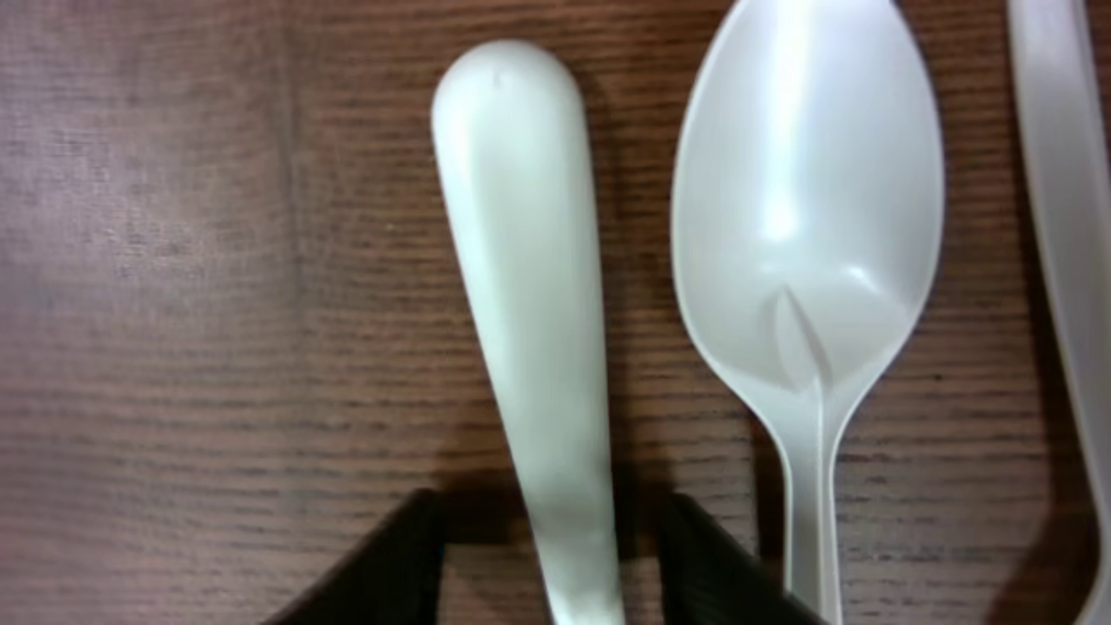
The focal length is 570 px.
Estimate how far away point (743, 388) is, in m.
0.084
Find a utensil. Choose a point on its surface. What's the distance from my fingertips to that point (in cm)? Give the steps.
Where the fingertips would meet: at (549, 517), depth: about 9.5 cm
Utensil: at (808, 191), depth: about 7.7 cm
Forward = object depth - fingertip depth = 7.7 - 9.5 = -1.8 cm
Right of the fingertips: about 3.6 cm
Down from the fingertips: about -5.1 cm
Straight-line distance = sqrt(forward^2 + right^2 + down^2) = sqrt((-1.8)^2 + 3.6^2 + (-5.1)^2) = 6.5 cm
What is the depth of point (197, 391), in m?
0.095
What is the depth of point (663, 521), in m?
0.088
